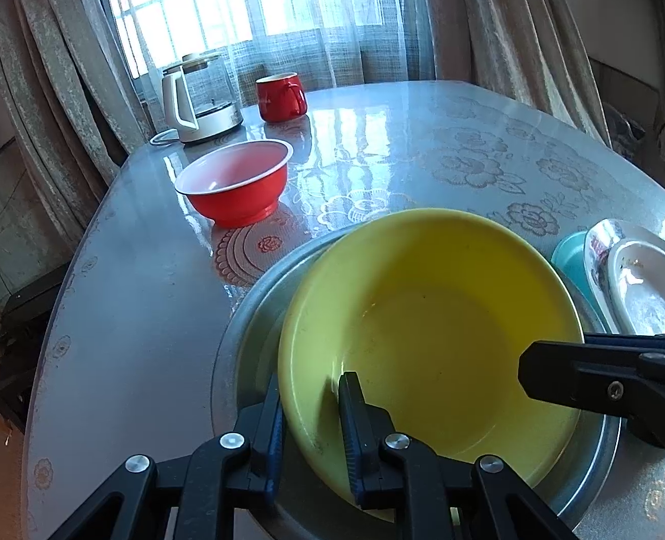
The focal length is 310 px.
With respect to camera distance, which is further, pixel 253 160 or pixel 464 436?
pixel 253 160

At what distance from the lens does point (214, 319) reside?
7.97 inches

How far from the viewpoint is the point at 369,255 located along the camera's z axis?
123mm

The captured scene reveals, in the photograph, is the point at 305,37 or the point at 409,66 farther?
the point at 409,66

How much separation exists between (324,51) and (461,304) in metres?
1.021

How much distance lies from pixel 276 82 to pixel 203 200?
0.360m

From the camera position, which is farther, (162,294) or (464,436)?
(162,294)

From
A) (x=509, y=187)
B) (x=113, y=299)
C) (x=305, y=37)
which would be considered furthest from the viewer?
(x=305, y=37)

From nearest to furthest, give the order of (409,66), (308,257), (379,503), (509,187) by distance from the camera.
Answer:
1. (379,503)
2. (308,257)
3. (509,187)
4. (409,66)

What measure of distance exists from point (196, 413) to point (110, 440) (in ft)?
0.222

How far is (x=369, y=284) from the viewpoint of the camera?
0.423ft

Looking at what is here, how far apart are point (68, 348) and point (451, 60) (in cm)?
125.8

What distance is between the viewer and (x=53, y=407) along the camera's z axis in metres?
0.151

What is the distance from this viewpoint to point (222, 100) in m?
0.533

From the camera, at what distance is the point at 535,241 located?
230 millimetres

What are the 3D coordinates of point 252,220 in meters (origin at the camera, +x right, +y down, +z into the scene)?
(-0.073, -0.046, 0.278)

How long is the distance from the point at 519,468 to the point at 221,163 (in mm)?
348

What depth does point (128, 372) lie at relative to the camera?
17.4 centimetres

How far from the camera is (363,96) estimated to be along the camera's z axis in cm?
63.1

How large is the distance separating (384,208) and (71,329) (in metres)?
0.315

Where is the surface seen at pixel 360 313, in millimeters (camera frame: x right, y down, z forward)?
(12, 19, 132)

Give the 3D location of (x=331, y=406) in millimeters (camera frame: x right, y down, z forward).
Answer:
(0, 49, 106)

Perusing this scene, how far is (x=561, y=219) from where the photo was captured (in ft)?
0.827
